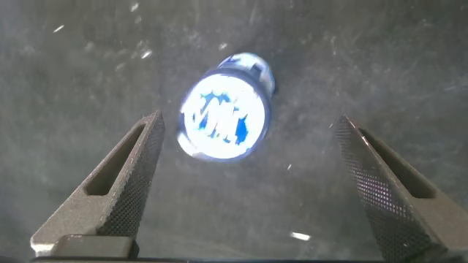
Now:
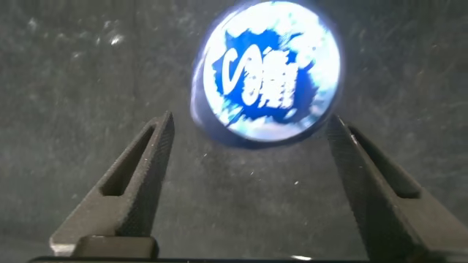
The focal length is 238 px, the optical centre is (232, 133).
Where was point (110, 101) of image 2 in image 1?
[142, 99]
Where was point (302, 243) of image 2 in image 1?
[299, 222]
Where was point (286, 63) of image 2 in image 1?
moved
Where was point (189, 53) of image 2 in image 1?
[198, 62]
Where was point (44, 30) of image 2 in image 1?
[97, 49]
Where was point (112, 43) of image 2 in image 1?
[143, 57]
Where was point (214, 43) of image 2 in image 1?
moved
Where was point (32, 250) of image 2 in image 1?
hidden
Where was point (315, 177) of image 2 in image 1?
[306, 163]
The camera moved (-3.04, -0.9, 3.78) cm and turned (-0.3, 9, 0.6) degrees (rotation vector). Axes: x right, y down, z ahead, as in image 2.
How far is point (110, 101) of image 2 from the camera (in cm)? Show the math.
Same point in image 1: (142, 99)
Lens distortion: small
Without the rotation = (142, 99) rotated by (0.3, -9, -0.6) degrees = (96, 96)
Disparity in x = 96 − 110 = -14 px
Pixels from centre = 96 − 232 = -136 px
Depth = (focal length × move right − pixels from centre × move ahead) / disparity = (238 × (-3.04) − (-136) × 3.78) / (-14) = (-723.52 − (-514.08)) / (-14) = -209.44 / (-14) = 15.0 cm
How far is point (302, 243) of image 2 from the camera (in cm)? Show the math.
Same point in image 1: (299, 222)
Lens distortion: small
Without the rotation = (299, 222) rotated by (0.3, -9, -0.6) degrees = (261, 217)
Disparity in x = 261 − 302 = -41 px
Pixels from centre = 261 − 232 = 29 px
Depth = (focal length × move right − pixels from centre × move ahead) / disparity = (238 × (-3.04) − 29 × 3.78) / (-41) = (-723.52 − 109.62) / (-41) = -833.14 / (-41) = 20.3 cm
